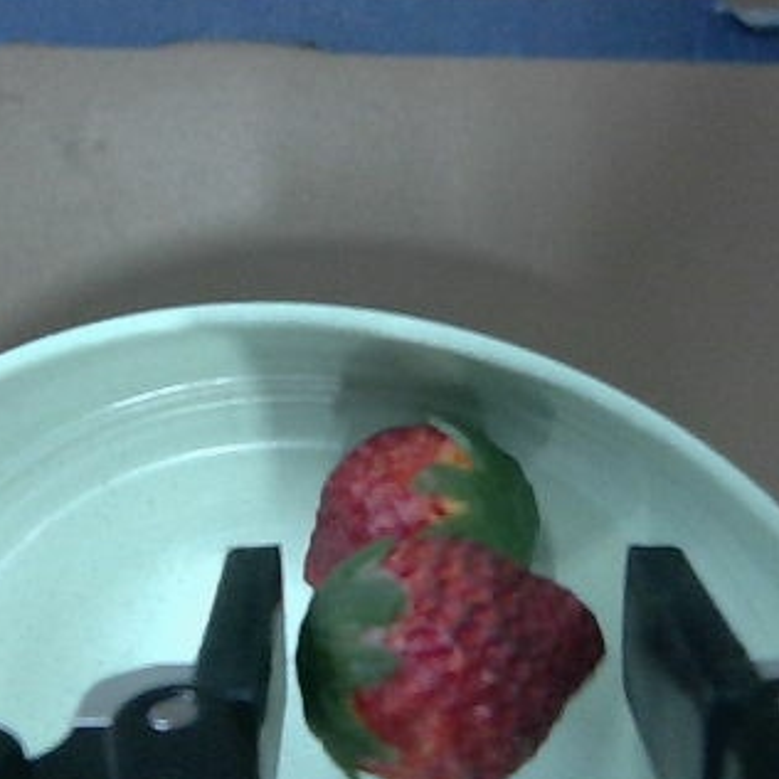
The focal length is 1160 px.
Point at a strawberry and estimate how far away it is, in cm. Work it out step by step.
Pixel: (440, 661)
Opposite edges: (322, 588), (542, 742)
Size in the image = sqrt((542 - 322)**2 + (742 - 588)**2) = 269 px
Actual size ~ 3.3 cm
Distance = focal length * actual size / size in the image = 1160 * 3.3 / 269 = 14.2 cm
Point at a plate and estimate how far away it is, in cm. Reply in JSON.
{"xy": [23, 538], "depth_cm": 18.8}
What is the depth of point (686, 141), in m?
0.170
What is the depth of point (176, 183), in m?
0.179
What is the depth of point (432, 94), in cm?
17.1
